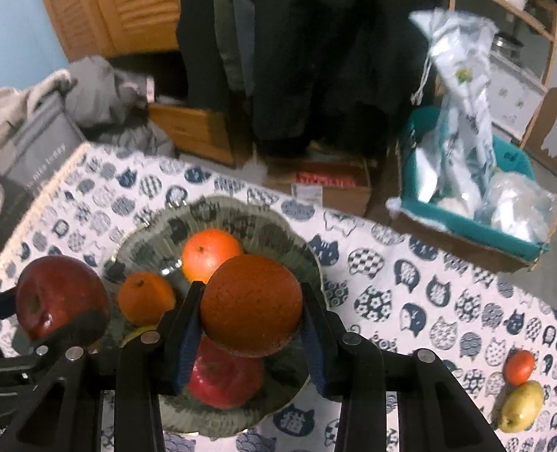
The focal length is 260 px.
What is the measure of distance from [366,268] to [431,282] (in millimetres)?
83

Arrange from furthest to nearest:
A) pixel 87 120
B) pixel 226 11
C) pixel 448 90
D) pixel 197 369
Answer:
pixel 87 120 > pixel 226 11 > pixel 448 90 > pixel 197 369

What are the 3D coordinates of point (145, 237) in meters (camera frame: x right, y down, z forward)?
(-0.171, 0.016, 0.304)

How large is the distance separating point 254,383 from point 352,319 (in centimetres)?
11.0

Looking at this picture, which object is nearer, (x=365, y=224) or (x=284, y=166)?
(x=365, y=224)

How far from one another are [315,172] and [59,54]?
1127mm

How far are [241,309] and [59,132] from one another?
563mm

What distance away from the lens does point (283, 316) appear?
9.4 cm

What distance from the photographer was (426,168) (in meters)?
0.417

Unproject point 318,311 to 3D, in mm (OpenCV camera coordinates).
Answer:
(15, 32, 93)

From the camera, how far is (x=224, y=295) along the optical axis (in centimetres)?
9.4

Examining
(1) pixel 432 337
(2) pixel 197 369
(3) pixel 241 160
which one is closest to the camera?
(2) pixel 197 369

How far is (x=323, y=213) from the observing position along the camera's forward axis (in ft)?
0.997

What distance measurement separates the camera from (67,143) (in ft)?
1.301

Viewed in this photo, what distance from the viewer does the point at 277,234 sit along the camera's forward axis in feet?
0.973

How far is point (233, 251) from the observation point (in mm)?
252

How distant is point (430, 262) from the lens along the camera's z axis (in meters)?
0.261

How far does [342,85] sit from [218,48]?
24.6 cm

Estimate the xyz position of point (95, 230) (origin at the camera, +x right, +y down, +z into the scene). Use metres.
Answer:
(-0.274, 0.008, 0.320)

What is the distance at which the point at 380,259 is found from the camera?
0.872 ft

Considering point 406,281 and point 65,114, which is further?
point 65,114

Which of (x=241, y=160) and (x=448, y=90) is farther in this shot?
(x=241, y=160)

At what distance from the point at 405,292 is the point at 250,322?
0.720ft
